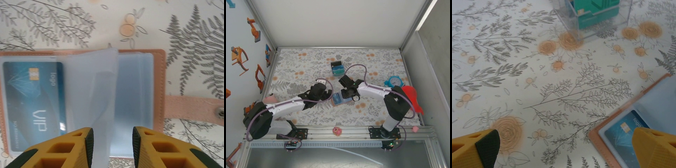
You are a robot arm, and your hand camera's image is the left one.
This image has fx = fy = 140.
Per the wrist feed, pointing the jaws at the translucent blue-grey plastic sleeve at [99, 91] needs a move up.
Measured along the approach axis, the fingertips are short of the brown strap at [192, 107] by 1.2 inches.
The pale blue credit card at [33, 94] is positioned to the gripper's left.
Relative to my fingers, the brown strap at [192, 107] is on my right.
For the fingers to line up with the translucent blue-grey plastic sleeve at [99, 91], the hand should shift 0.5 inches to the left.
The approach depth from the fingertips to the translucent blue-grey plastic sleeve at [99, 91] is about 1.5 inches.
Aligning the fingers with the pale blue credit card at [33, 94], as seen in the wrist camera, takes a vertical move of 0.3 inches up.
